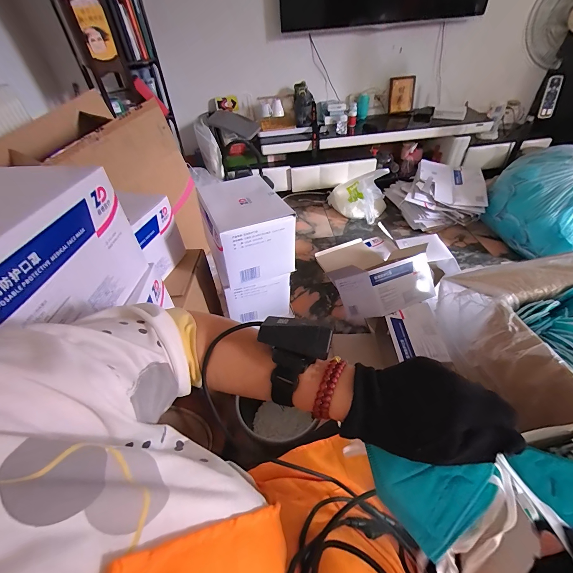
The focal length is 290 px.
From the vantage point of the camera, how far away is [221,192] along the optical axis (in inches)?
30.32

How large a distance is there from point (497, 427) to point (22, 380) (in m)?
0.339

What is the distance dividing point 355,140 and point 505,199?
883mm

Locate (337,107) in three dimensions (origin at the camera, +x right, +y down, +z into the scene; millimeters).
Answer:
(331, -1167, 1890)

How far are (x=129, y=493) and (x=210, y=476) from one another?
5.8 cm

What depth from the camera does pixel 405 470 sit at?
0.265m

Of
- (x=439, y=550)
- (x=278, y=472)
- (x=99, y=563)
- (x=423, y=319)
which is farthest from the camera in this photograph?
(x=423, y=319)

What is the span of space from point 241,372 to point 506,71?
7.972 ft

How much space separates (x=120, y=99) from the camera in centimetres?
145.9

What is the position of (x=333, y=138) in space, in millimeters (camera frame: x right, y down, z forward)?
(294, -937, 1829)

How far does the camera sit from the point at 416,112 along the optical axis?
191.2 centimetres

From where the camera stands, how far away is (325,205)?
1938 mm

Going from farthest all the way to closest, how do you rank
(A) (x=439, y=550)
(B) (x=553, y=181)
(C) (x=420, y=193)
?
1. (C) (x=420, y=193)
2. (B) (x=553, y=181)
3. (A) (x=439, y=550)

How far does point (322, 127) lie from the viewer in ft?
6.163

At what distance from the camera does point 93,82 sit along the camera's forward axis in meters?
1.342

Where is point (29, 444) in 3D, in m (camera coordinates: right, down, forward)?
(-0.136, 0.084, 0.154)

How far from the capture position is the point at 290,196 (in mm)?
2005

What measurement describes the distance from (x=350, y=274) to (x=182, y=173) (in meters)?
0.818

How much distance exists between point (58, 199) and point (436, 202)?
1.727 meters

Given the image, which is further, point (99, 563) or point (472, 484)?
point (472, 484)

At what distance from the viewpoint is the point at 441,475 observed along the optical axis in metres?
0.251

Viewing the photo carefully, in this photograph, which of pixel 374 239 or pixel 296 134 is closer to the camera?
pixel 374 239
